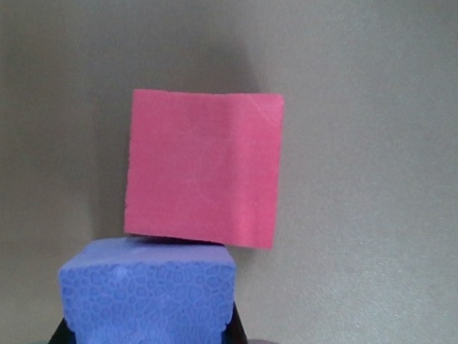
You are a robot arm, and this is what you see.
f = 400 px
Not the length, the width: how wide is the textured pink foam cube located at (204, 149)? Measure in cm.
Probably around 5.8 cm.
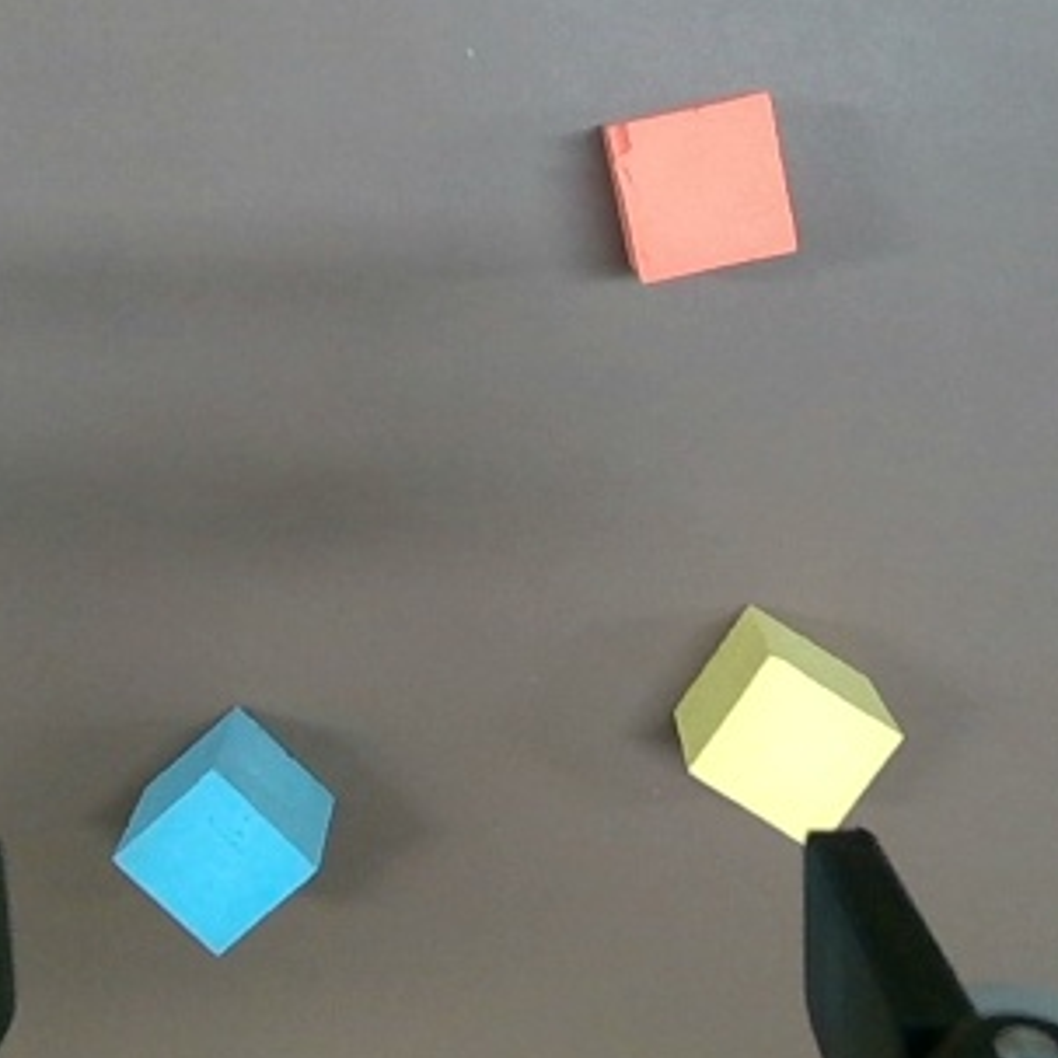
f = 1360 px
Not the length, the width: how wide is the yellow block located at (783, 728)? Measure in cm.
Probably around 7.8 cm.
